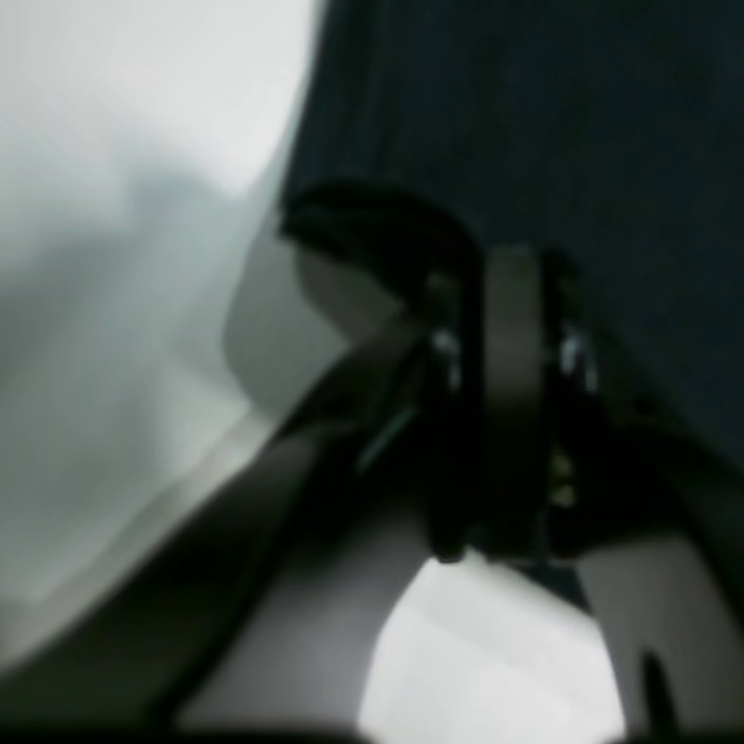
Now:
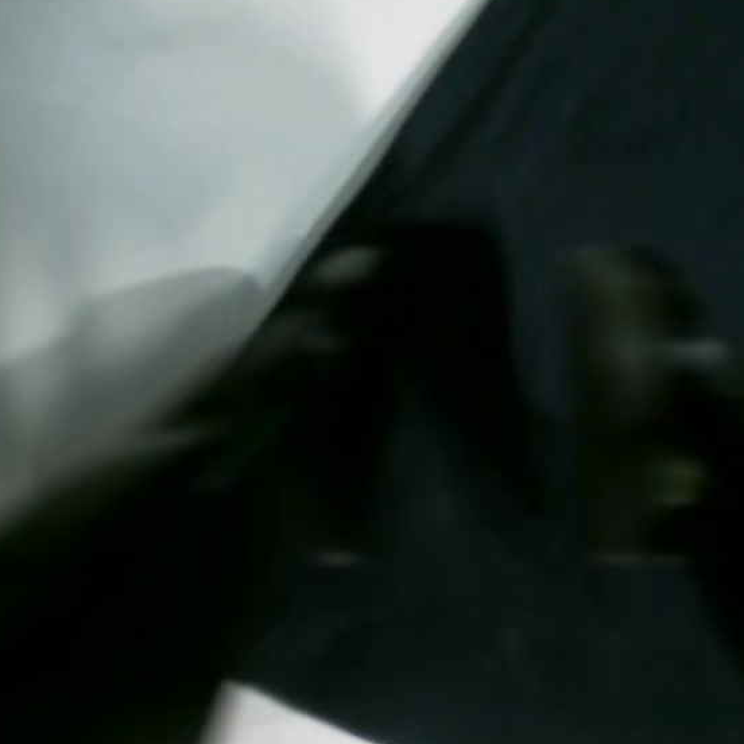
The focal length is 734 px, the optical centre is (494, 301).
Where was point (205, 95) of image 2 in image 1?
out of view
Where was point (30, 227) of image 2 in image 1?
out of view
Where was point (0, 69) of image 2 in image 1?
out of view
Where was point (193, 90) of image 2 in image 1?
out of view
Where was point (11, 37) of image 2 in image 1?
out of view
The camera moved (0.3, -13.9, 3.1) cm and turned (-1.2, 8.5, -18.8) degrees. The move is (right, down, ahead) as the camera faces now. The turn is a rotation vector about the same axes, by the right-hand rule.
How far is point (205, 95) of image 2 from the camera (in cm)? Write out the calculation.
In image 1: out of view, so can't triangulate
Depth ≈ 16.1 cm
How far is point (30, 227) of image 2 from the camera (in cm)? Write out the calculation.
In image 1: out of view, so can't triangulate
Depth ≈ 15.0 cm
